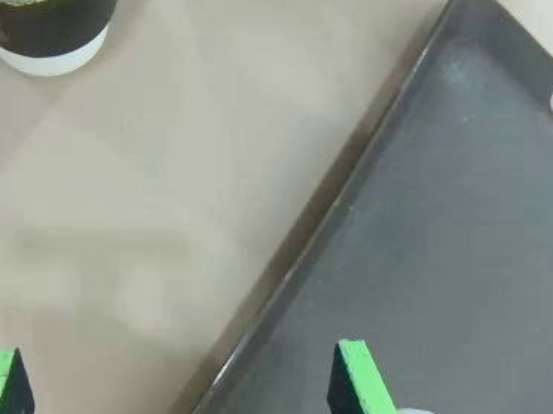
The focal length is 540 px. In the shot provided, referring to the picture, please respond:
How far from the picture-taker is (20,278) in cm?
22.3

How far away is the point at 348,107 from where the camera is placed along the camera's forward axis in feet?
0.939

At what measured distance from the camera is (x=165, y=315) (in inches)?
9.54

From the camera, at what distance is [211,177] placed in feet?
0.845

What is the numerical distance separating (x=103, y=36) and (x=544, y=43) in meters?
0.302

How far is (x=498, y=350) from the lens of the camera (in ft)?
0.975

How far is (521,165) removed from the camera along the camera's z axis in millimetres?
319

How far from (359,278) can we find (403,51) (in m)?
0.136

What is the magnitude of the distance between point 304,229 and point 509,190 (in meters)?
0.140

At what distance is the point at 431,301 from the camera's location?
0.285m

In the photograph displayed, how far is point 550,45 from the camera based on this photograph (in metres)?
0.350

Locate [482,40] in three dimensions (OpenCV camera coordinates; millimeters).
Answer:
(132, -104, 314)

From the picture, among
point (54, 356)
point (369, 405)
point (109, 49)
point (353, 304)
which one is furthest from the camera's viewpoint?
point (353, 304)

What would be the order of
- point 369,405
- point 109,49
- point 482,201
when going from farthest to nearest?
1. point 482,201
2. point 109,49
3. point 369,405

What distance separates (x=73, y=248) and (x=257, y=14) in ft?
0.508

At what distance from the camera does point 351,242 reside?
27.4cm

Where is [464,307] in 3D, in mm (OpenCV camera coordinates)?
(108, 58, 292)

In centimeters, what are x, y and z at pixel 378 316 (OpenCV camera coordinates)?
(5.3, 5.7, 27.4)

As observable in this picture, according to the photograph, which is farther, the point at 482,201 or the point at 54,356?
the point at 482,201

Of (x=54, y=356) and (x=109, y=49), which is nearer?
(x=54, y=356)

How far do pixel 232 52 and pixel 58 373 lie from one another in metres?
0.180

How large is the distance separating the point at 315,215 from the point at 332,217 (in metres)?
0.020

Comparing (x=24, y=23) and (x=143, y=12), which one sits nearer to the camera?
(x=24, y=23)
